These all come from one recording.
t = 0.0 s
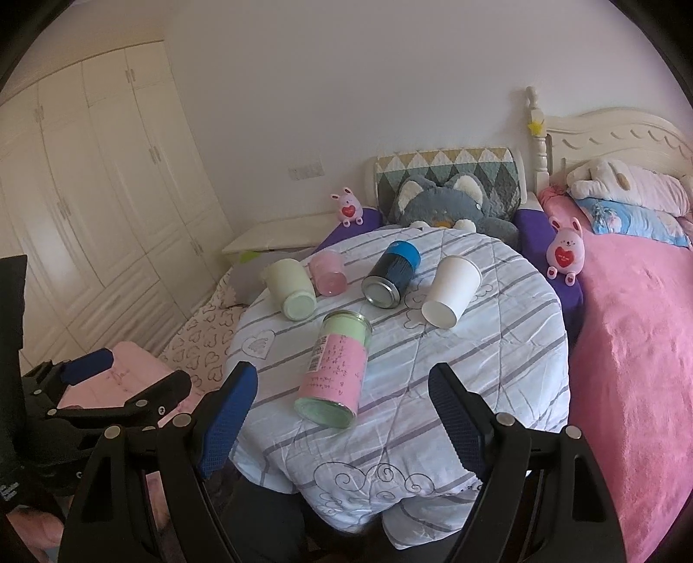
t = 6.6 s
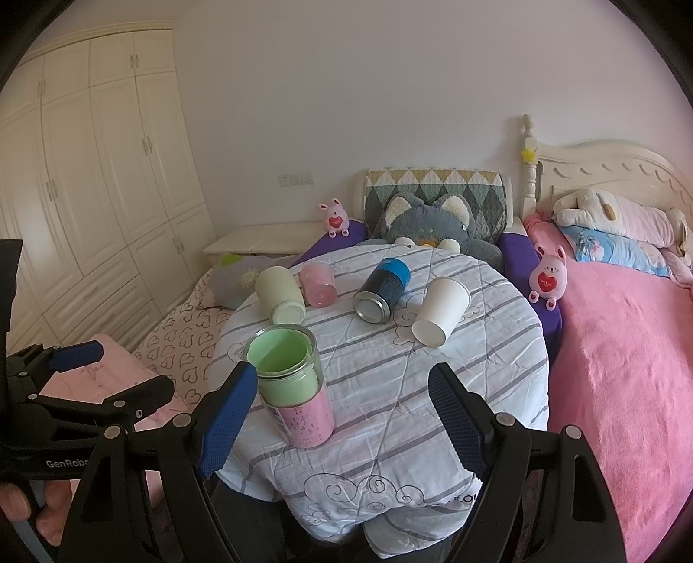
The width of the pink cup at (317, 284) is 0.06m.
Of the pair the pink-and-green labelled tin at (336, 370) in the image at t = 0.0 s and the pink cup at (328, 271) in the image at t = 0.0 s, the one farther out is the pink cup.
